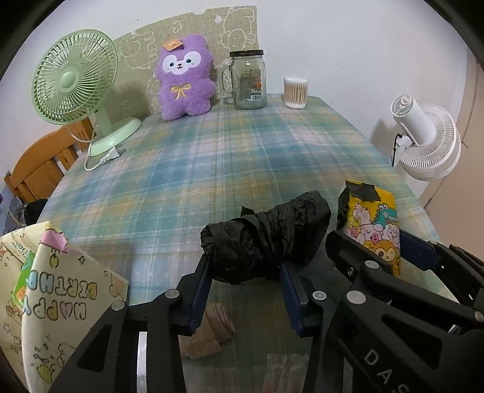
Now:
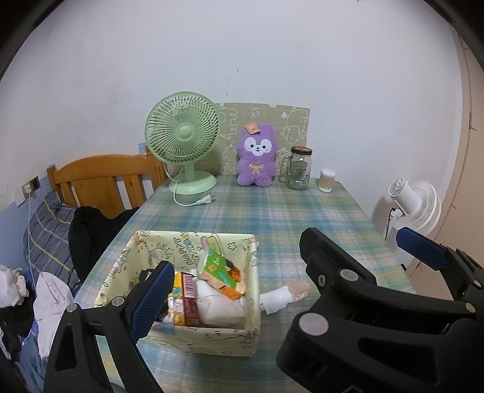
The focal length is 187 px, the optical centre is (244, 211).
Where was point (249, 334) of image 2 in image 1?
moved
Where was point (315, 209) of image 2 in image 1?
[275, 132]
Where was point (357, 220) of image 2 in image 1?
[351, 145]
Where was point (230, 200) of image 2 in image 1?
[142, 145]
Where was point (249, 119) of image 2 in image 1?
[170, 36]
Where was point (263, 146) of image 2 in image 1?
[188, 60]
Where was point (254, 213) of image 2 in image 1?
[167, 155]
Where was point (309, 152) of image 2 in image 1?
[258, 51]
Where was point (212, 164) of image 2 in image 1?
[137, 106]
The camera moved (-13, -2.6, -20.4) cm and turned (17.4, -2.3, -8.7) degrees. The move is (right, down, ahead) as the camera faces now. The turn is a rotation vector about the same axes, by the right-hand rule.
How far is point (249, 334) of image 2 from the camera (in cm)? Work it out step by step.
Same point in image 1: it moved, so can't triangulate
Depth ≈ 14.8 cm
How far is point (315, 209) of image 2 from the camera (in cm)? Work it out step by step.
Same point in image 1: (275, 132)
Lens distortion: too large to triangulate
Depth ≈ 51.8 cm
